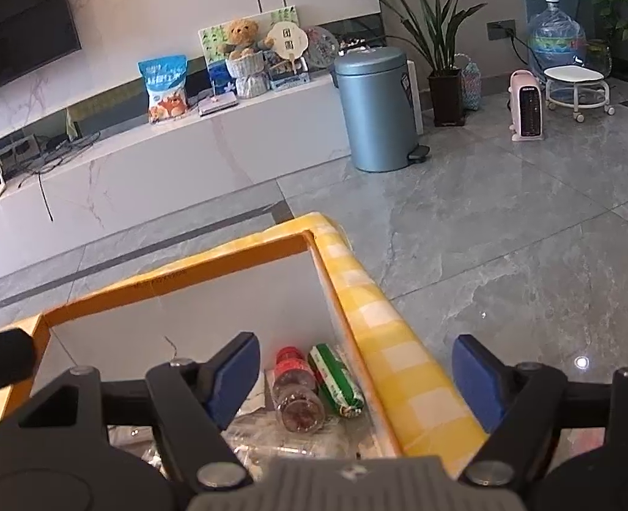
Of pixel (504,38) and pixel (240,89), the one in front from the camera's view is pixel (240,89).
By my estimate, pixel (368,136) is 148 centimeters from the camera.
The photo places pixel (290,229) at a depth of 55 centimeters.
